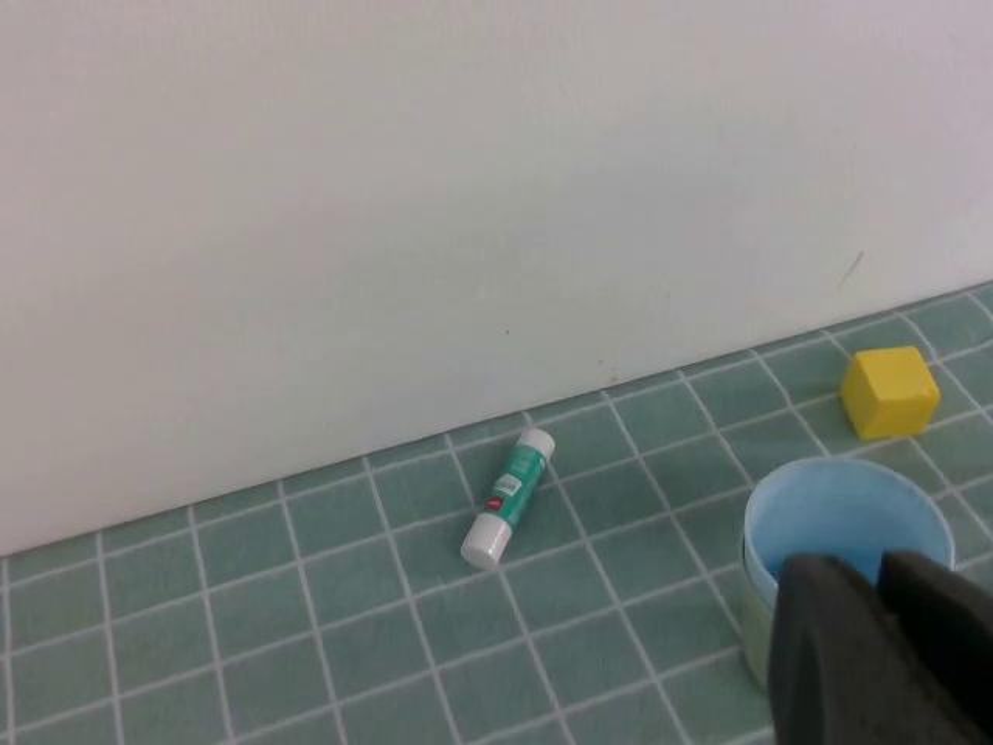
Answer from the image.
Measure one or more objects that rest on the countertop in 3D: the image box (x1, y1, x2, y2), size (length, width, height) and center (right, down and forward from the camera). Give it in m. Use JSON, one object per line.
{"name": "green glue stick", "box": [461, 428, 555, 570], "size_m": [0.083, 0.019, 0.020], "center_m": [0.008, 0.069, 0.501]}
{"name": "yellow block", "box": [841, 346, 940, 439], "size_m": [0.038, 0.033, 0.039], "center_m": [0.213, 0.015, 0.521]}

